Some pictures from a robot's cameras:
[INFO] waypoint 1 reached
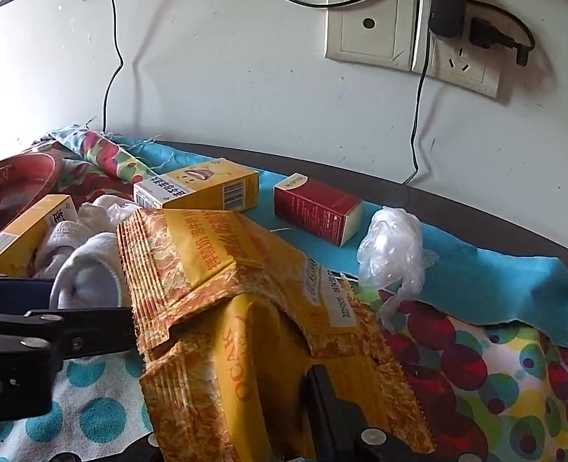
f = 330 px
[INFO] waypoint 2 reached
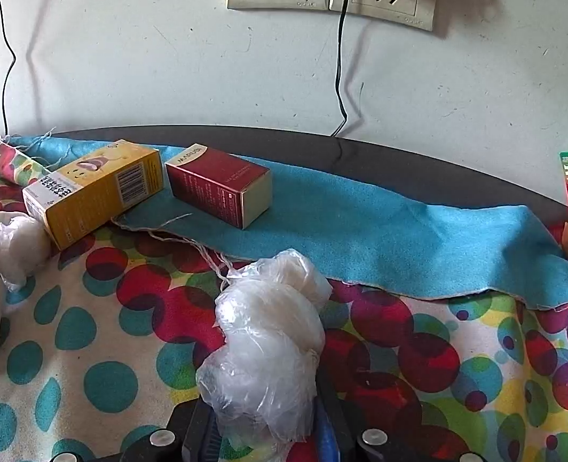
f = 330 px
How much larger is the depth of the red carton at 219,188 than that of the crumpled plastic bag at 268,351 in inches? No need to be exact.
~3 in.
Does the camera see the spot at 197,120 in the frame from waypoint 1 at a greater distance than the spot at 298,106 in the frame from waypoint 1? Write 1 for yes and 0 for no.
1
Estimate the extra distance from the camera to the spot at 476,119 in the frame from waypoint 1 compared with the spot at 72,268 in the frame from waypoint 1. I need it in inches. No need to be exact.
~6 in.
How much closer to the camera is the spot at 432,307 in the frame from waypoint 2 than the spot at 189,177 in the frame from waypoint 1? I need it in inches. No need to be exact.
4 in.
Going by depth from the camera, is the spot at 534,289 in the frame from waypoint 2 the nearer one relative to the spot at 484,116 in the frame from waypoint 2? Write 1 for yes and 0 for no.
1
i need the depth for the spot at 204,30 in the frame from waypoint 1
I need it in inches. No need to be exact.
~13 in.
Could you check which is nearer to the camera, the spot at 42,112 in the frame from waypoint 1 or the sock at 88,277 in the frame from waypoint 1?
The sock at 88,277 in the frame from waypoint 1.
